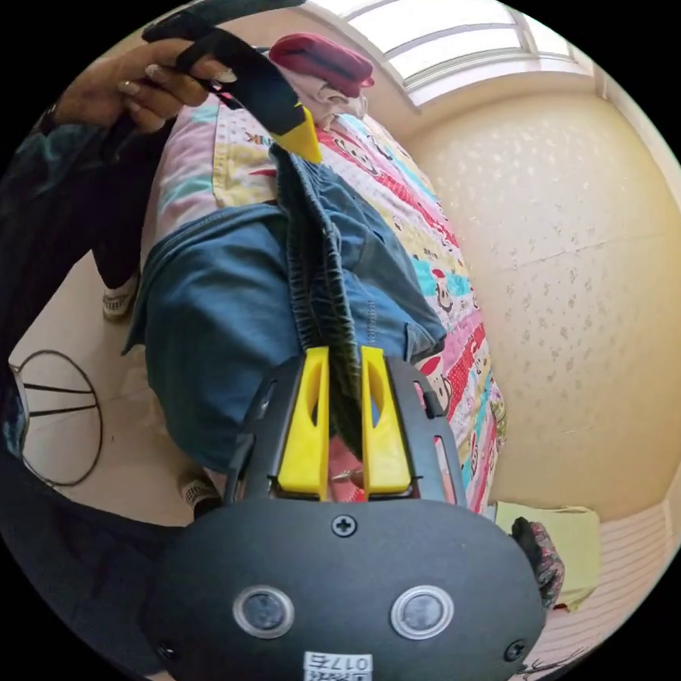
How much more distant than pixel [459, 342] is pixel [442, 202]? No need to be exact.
I'd say 591 millimetres.
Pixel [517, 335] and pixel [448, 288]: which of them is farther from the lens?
Pixel [517, 335], it's more distant.
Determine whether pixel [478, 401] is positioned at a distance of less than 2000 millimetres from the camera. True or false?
true
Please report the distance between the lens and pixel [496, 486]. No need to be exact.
Its depth is about 1198 millimetres.
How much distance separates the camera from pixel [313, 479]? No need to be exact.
Roughly 58 millimetres.
